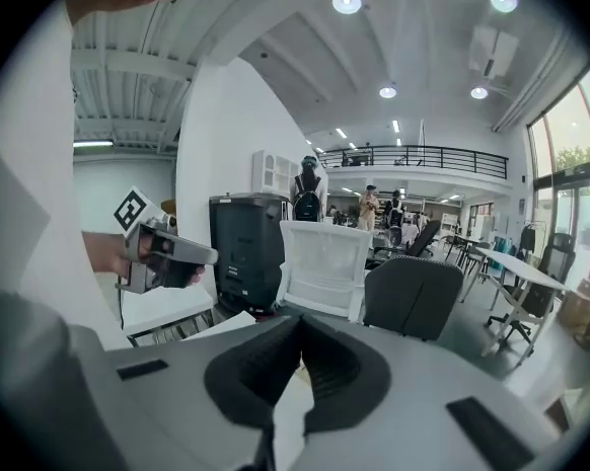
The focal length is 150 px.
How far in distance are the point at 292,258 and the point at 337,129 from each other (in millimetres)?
6040

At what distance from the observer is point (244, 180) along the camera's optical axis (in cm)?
236.6

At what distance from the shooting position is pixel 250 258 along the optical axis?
1148mm

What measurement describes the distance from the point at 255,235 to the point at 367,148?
5.547 m

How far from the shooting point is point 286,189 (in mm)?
2881

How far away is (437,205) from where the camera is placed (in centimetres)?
410.5

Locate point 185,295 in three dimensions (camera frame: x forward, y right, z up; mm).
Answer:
(699, -600, -318)

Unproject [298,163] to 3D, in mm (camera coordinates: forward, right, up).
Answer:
(3332, 73, 1651)

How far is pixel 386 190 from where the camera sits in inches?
205.04

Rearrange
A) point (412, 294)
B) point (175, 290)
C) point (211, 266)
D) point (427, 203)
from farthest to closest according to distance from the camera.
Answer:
1. point (427, 203)
2. point (211, 266)
3. point (175, 290)
4. point (412, 294)

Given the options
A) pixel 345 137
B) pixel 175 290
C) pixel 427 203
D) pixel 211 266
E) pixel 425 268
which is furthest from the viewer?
pixel 345 137

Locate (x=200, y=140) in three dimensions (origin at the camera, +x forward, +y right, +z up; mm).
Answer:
(1030, -774, 779)

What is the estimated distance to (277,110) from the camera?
8.557 ft

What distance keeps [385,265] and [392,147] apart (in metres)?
5.666

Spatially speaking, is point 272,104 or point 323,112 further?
point 323,112

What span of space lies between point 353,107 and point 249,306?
239.11 inches

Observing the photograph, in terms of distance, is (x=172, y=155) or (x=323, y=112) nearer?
(x=172, y=155)

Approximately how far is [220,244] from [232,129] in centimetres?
184.3

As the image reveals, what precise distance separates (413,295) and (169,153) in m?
4.391

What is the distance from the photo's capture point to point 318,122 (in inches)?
192.85

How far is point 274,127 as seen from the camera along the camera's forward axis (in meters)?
2.620

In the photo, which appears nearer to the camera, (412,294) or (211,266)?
(412,294)

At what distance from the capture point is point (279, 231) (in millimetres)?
1280
